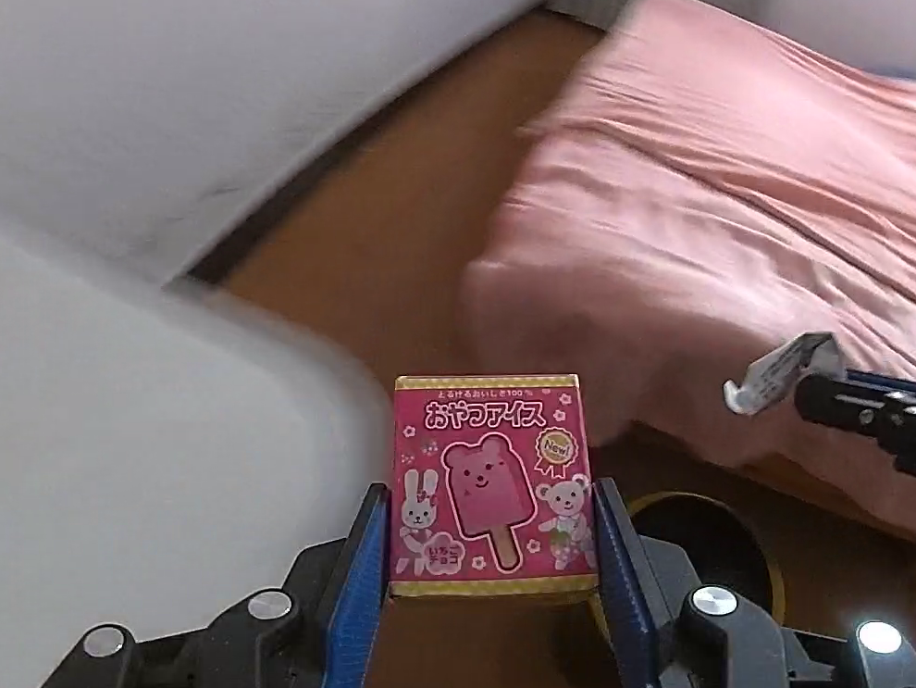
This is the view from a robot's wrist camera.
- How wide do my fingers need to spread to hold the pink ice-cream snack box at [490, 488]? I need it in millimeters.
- 41 mm
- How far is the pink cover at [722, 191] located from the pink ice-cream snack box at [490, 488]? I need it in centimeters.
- 83.2 cm
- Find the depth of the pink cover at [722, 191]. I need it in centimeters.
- 80.8 cm
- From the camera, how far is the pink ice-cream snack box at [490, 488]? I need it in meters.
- 0.116 m
